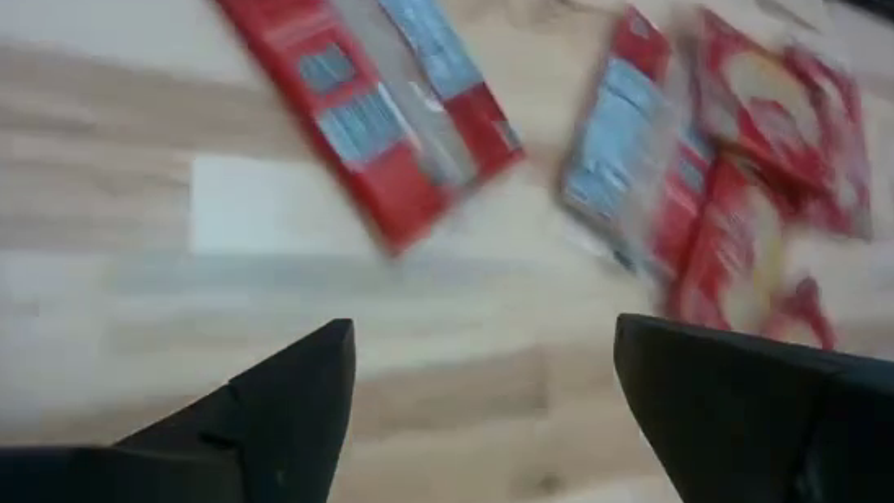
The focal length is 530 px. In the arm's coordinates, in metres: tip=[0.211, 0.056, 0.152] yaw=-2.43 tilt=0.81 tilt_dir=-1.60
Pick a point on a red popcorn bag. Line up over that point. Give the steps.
Red popcorn bag: pixel (403, 157)
Going straight down, the gripper lands at: (263, 357)
Gap right in the picture ~ 0.055 m
Gap up in the picture ~ 0.096 m
Picture right, in the arm's axes = (cos(yaw), sin(yaw)) = (cos(-2.43), sin(-2.43)) = (-0.757, -0.653)
Picture up, in the arm's axes = (-sin(yaw), cos(yaw)) = (0.653, -0.757)
Move = gap right * picture right + gap up * picture up = 0.055 * (-0.757, -0.653) + 0.096 * (0.653, -0.757) = (0.021, -0.109) m
Goal = tip + move = (0.211, 0.056) + (0.021, -0.109) = (0.232, -0.053) m
Length of the move = sqrt(0.021**2 + (-0.109)**2) = 0.111 m
Lined up already (within 0.02 m)? 0.111 >= 0.02, so no
